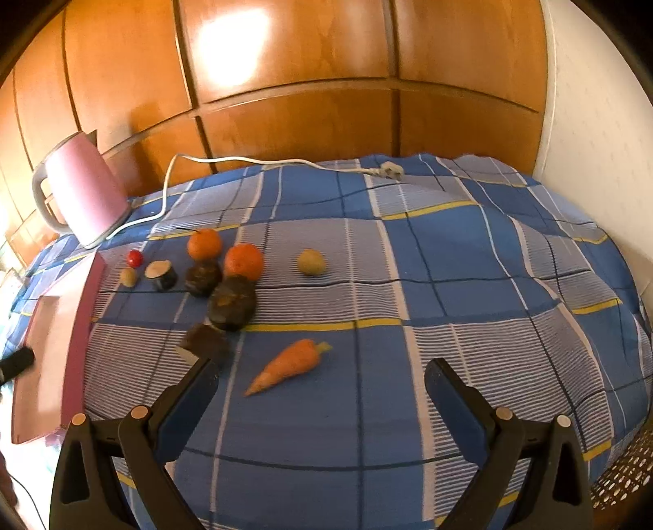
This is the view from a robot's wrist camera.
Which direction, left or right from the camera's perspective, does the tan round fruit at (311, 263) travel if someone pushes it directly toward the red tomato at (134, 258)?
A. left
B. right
A

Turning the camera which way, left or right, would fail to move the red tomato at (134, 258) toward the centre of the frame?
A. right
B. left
A

